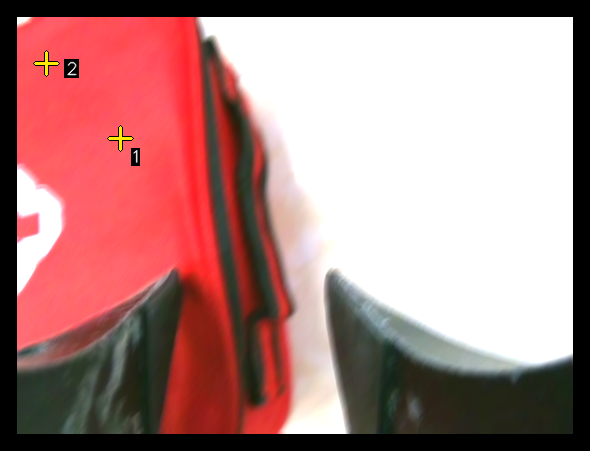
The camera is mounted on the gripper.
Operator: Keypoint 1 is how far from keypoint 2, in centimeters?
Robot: 7.4
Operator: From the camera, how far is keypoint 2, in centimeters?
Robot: 18.9
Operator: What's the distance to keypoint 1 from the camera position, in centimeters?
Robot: 16.6
